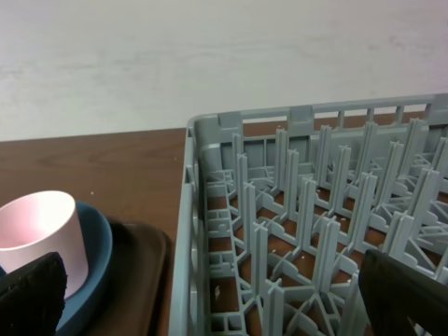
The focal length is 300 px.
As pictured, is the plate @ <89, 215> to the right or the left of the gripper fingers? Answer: left
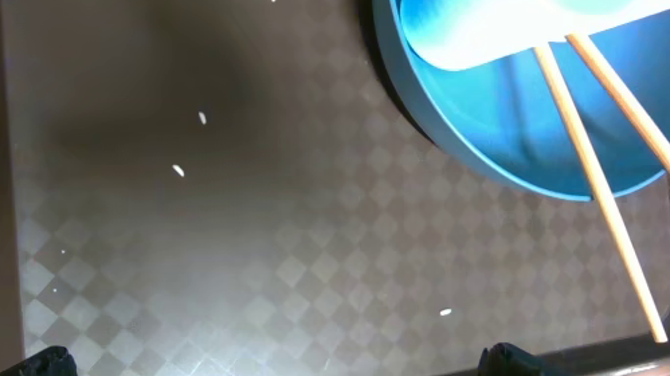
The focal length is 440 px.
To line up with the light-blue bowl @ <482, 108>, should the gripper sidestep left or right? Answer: right
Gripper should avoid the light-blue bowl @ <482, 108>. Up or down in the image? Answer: down
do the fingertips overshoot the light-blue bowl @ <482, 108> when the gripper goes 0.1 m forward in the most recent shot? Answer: No
